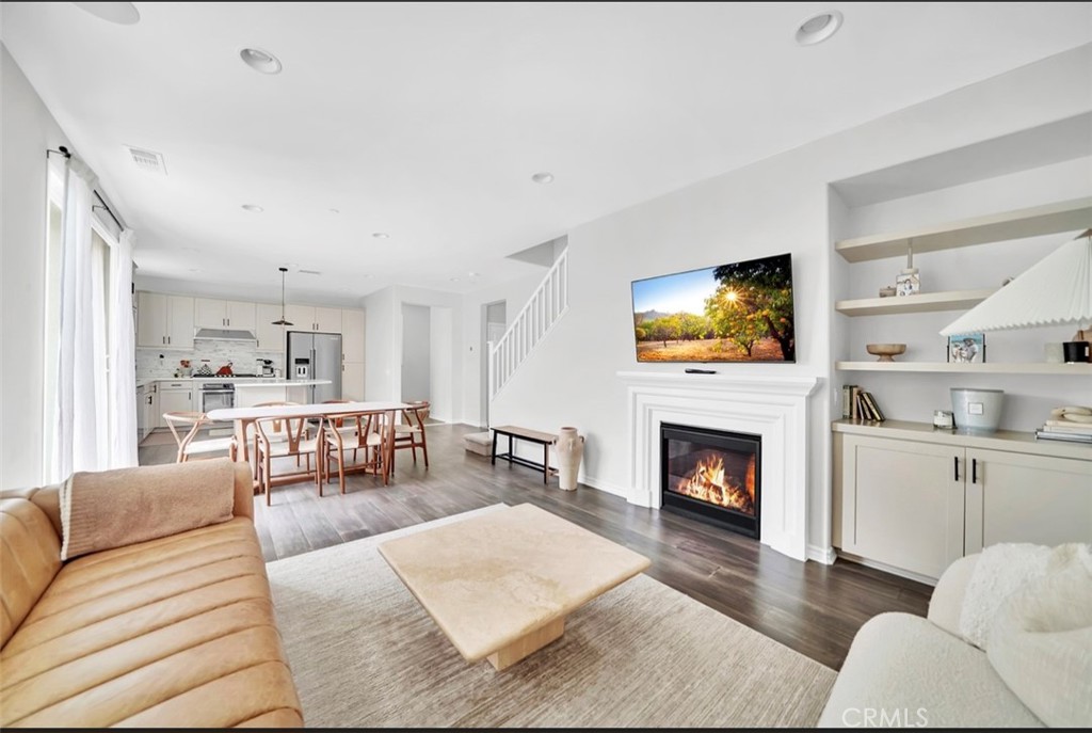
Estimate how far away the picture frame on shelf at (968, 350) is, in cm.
234.2
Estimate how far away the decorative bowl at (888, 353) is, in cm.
248.4
